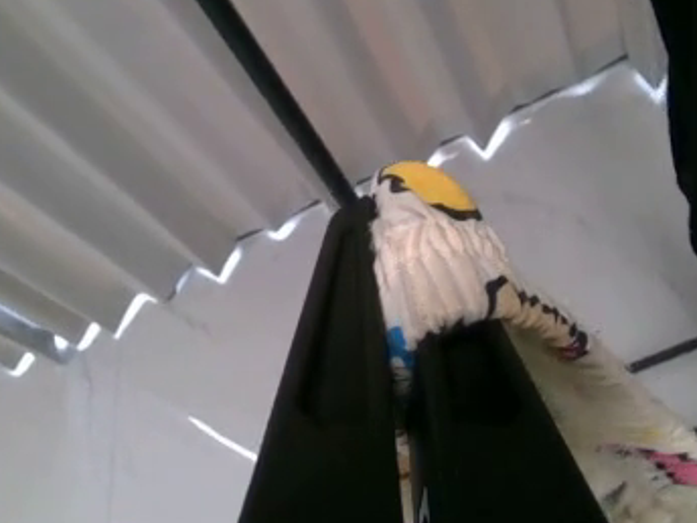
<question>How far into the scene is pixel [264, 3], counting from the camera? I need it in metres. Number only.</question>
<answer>1.2</answer>
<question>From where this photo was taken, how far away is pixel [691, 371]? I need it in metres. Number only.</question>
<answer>1.1</answer>
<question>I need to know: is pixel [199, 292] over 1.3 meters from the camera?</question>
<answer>yes</answer>
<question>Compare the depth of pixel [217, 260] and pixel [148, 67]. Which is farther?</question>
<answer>pixel [217, 260]</answer>
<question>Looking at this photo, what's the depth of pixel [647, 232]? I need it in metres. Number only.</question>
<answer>1.3</answer>
